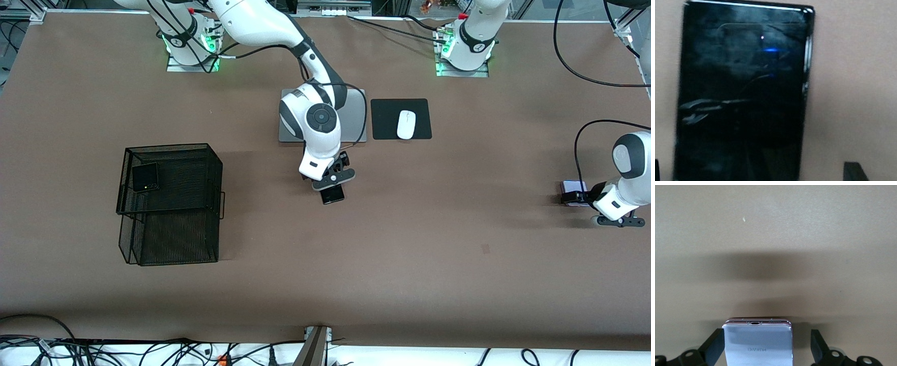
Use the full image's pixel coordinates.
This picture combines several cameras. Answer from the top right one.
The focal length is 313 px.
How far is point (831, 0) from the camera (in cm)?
17.8
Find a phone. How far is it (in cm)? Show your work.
Position in the image: (745, 120)
Endpoints: (676, 121), (803, 130)
Size in the image = √((803 − 676)² + (130 − 121)²) = 127 px
Actual size ≈ 7.0 cm
Depth = focal length × actual size ÷ size in the image = 313 × 7.0 ÷ 127 = 17.3 cm
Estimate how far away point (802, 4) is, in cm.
17.8
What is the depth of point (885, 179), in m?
0.188
